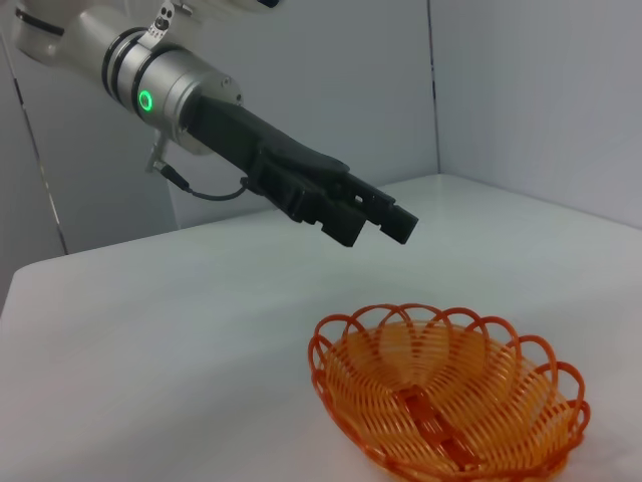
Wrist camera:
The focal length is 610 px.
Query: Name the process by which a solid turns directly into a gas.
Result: Sublimation
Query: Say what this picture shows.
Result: A robot arm with a black gripper reaches over a white table that has an orange woven basket on it.
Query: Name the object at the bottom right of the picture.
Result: An orange woven basket
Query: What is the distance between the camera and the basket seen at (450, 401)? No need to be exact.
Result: 35 cm.
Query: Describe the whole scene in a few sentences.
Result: A light grey robot arm with a glowing green ring and a black gripper extends in from the upper left. Below it is a white table with an orange basket that has a looped rim. Plain pale walls or panels stand behind the table.
